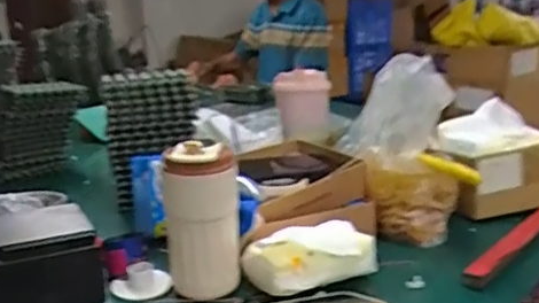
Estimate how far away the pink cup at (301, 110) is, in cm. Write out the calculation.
Edges: (301, 68), (301, 139)
Real size ≈ 11.7 cm
Size in pixels = 139 − 68 = 71 px
Focal length ≈ 650 px
Depth = focal length × real size ÷ size in pixels = 650 × 11.7 ÷ 71 = 107.1 cm
